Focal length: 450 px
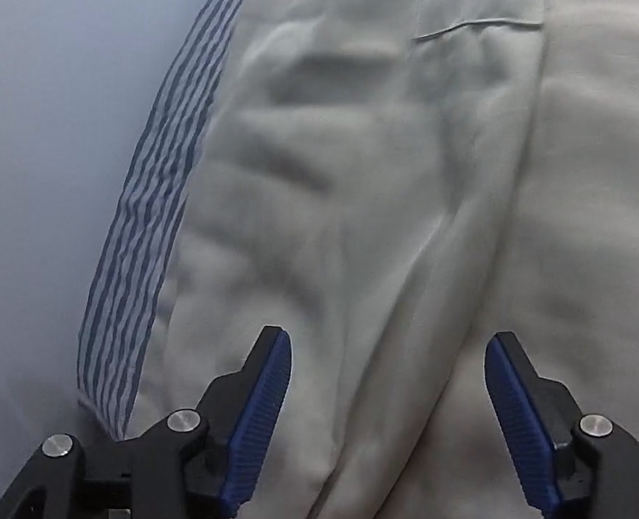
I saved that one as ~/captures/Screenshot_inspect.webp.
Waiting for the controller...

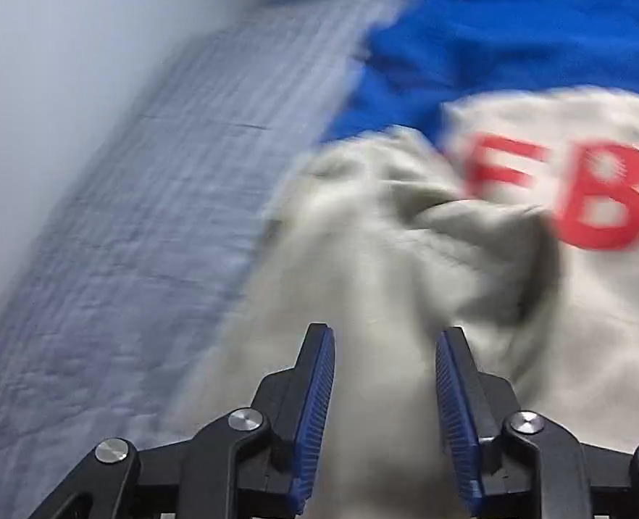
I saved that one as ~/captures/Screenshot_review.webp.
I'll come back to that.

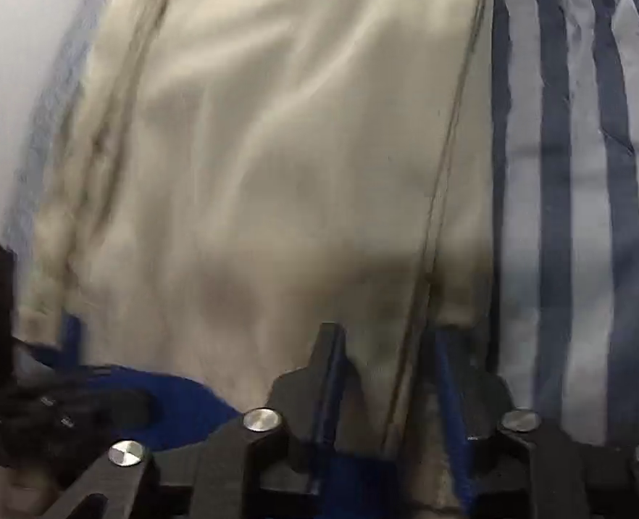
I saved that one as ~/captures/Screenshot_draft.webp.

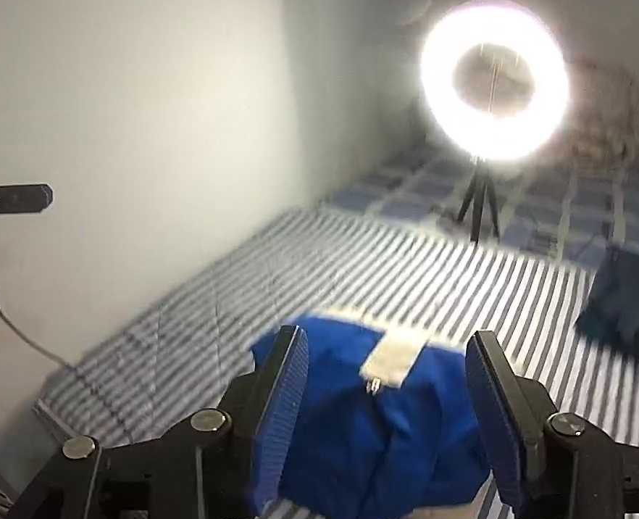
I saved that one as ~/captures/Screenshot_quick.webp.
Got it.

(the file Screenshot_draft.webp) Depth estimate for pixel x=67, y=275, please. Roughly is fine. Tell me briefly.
Its depth is about 0.31m.

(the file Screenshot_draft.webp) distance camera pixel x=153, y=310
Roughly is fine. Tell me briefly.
About 0.22m from the camera.

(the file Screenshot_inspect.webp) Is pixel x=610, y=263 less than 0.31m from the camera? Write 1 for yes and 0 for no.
1

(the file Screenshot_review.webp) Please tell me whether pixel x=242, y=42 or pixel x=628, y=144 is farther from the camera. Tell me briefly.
Pixel x=242, y=42 sits farther back.

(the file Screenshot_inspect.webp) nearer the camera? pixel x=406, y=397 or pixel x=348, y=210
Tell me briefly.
The closer one is pixel x=406, y=397.

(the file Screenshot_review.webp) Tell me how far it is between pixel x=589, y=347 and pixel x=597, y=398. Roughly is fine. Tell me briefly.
0.02m or so.

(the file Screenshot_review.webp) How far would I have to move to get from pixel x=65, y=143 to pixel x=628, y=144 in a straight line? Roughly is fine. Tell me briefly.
~0.49m

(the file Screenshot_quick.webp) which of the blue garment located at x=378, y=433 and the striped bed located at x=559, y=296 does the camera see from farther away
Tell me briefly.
It's the striped bed.

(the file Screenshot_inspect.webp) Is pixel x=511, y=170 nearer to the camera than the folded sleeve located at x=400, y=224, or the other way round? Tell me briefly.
pixel x=511, y=170

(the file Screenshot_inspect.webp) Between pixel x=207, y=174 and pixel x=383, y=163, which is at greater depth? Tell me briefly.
Pixel x=207, y=174 is farther.

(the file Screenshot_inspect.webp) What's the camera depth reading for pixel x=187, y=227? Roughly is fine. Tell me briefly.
Looks like 0.31m.

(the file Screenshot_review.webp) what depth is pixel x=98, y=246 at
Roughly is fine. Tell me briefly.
Close to 0.32m.

